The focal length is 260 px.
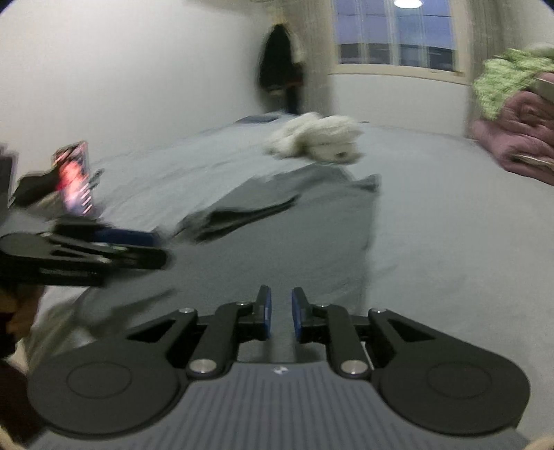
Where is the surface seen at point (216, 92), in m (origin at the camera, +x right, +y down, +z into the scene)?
(-0.568, -1.207, 1.974)

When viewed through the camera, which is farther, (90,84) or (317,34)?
(317,34)

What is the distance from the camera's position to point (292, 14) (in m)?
1.998

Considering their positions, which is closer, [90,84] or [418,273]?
[418,273]

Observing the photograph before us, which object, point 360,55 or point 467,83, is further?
point 360,55

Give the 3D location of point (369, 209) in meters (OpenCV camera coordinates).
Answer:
(0.132, -0.031, 0.372)

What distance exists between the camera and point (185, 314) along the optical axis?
82mm

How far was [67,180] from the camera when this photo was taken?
352mm

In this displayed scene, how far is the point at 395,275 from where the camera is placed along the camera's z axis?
24.2 centimetres

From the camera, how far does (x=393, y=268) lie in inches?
9.98

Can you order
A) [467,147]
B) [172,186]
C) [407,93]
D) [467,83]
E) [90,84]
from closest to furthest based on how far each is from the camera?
1. [172,186]
2. [467,147]
3. [90,84]
4. [467,83]
5. [407,93]

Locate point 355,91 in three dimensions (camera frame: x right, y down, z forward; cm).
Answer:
(73.9, -139.8, 224.8)

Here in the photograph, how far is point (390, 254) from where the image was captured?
27.6 centimetres

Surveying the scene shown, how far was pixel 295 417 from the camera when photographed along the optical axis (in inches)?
1.62

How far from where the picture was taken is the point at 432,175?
1.702ft

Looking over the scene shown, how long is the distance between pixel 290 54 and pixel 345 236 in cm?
251.5

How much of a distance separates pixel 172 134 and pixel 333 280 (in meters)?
1.919

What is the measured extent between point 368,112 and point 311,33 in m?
1.022

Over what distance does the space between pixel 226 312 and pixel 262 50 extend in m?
2.874

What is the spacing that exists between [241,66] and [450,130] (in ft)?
6.717

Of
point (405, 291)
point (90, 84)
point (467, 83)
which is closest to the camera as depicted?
point (405, 291)

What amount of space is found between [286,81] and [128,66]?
5.084 ft

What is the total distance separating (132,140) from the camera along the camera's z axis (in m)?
1.489
